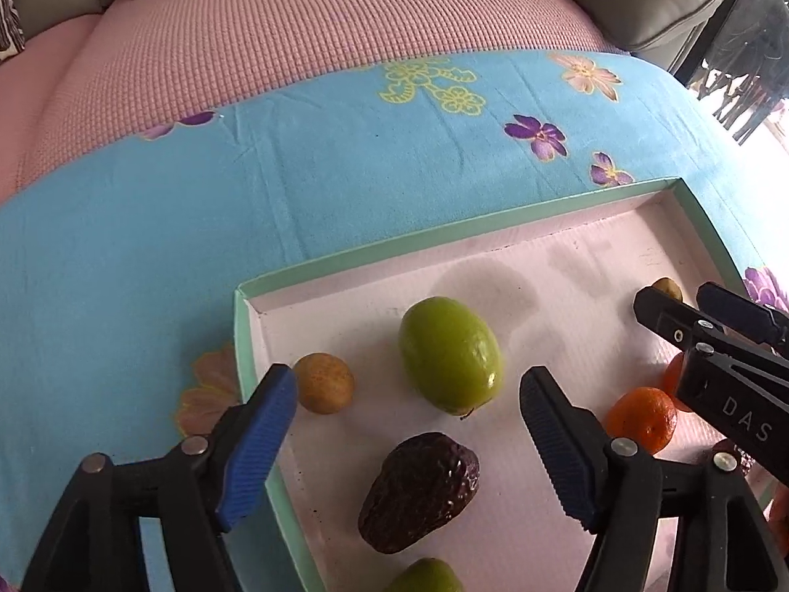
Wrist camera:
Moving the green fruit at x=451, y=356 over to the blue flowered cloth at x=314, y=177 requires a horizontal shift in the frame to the left.
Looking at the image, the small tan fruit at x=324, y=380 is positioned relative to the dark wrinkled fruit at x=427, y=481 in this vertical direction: up.
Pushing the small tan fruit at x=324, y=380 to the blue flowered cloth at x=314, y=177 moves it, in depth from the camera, farther
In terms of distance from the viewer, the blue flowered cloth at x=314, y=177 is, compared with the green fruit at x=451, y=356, farther.
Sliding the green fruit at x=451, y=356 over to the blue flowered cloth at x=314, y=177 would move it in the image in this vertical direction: up.
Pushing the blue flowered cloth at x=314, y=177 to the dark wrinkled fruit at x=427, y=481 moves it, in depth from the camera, closer
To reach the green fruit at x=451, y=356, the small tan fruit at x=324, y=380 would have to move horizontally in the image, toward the right.
